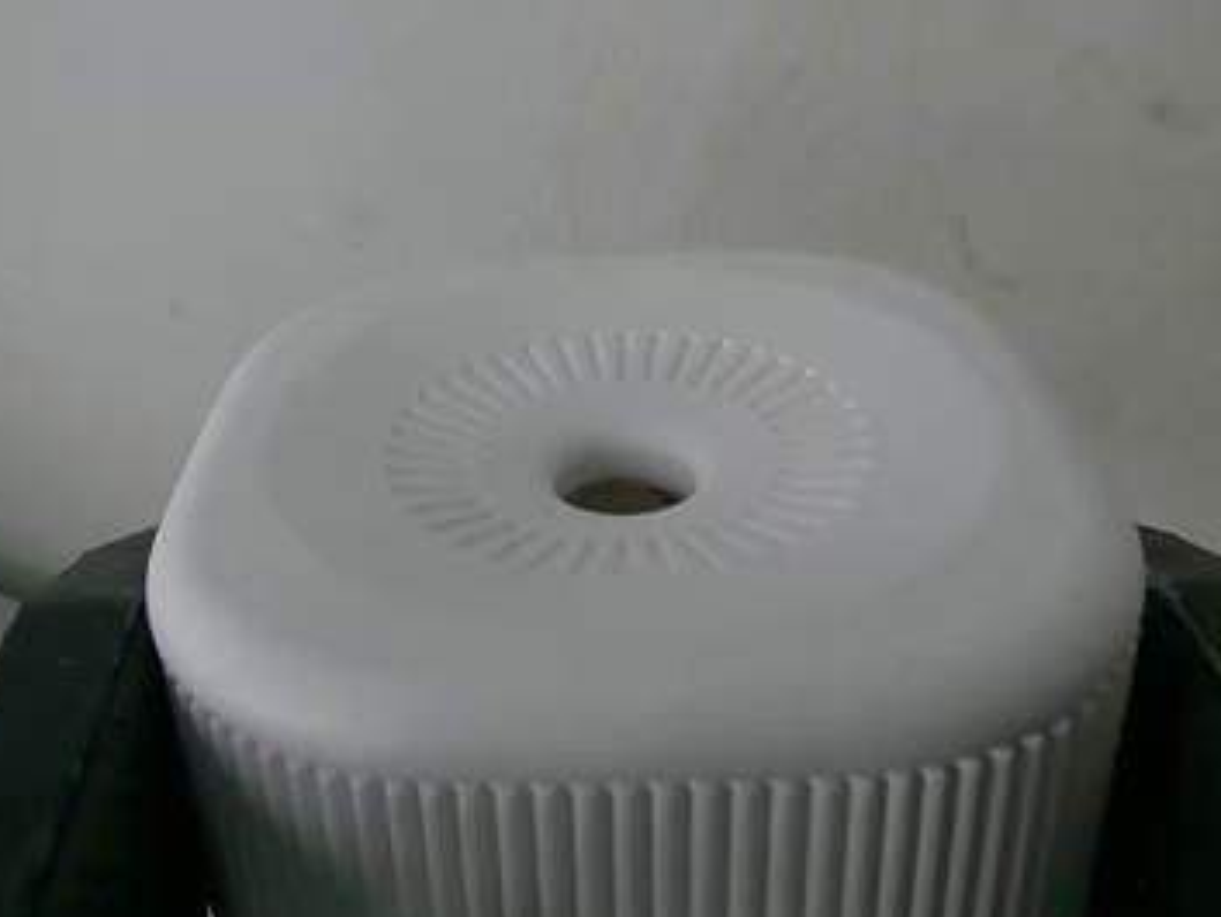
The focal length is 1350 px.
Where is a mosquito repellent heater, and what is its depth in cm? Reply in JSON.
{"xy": [645, 624], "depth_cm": 6.7}
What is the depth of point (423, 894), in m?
0.07
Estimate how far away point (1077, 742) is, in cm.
6.7
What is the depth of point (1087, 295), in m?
0.18
